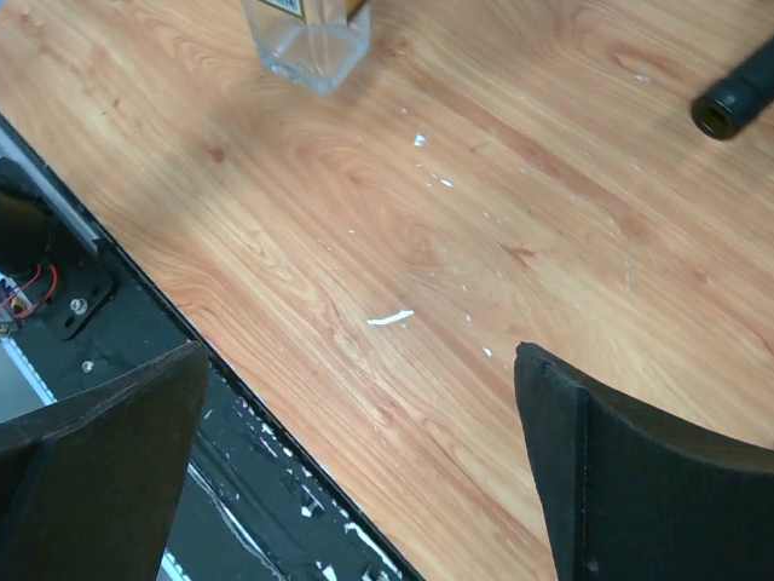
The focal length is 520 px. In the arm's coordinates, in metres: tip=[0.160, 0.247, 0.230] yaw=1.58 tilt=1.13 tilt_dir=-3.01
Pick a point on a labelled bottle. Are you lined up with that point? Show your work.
Labelled bottle: pixel (312, 33)
Where the gripper would land if it went straight down: (453, 394)
Error right in the picture ≈ -0.070 m
Error up in the picture ≈ 0.223 m
Picture right, in the arm's axes = (cos(yaw), sin(yaw)) = (cos(1.58), sin(1.58)) = (-0.009, 1.000)
Picture up, in the arm's axes = (-sin(yaw), cos(yaw)) = (-1.000, -0.009)
Move = error right × picture right + error up × picture up = -0.070 × (-0.009, 1.000) + 0.223 × (-1.000, -0.009) = (-0.222, -0.072) m
Goal = tip + move = (0.160, 0.247) + (-0.222, -0.072) = (-0.062, 0.175) m
Length of the move = √((-0.222)² + (-0.072)²) = 0.233 m
Lined up (within 0.02 m)? 0.233 ≥ 0.02, so no
